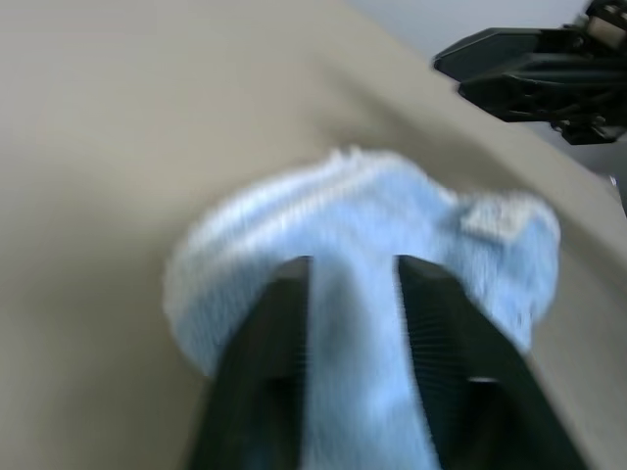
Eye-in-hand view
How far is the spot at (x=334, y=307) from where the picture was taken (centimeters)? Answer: 11.4 centimeters
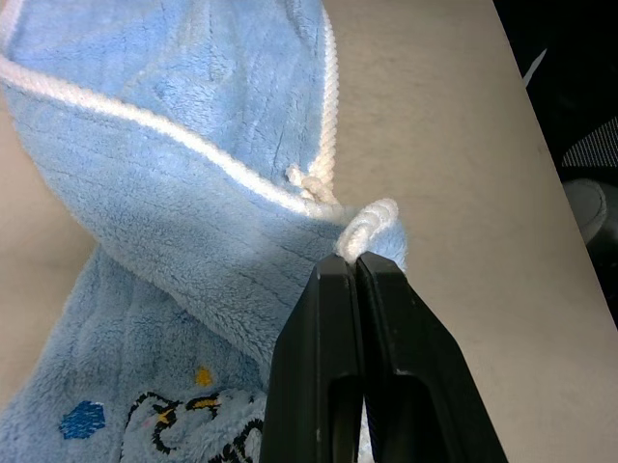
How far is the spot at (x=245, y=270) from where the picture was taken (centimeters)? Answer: 12.9 centimeters
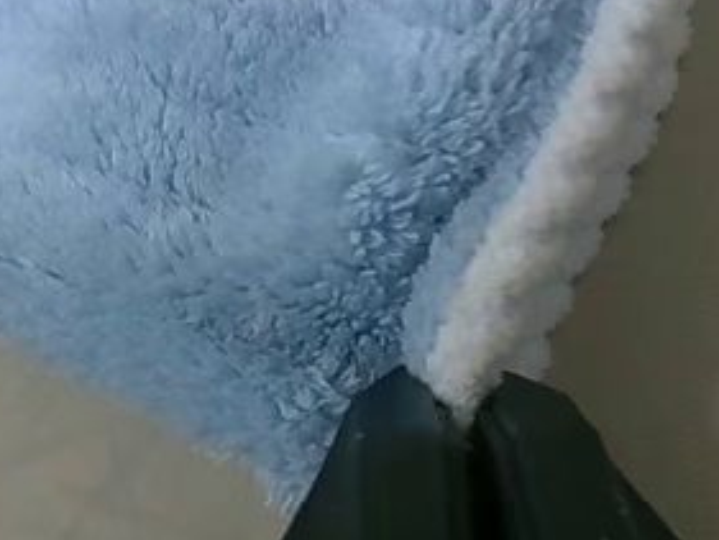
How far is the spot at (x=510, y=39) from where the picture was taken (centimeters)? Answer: 9.7 centimeters
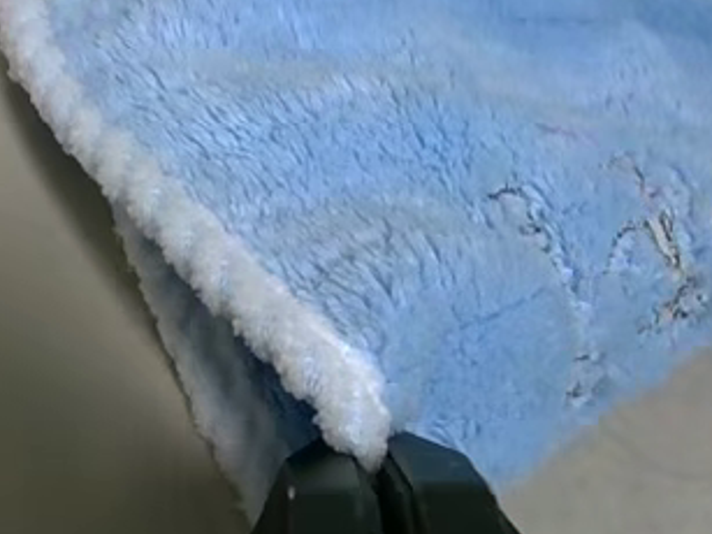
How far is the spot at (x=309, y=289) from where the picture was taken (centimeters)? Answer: 10.3 centimeters
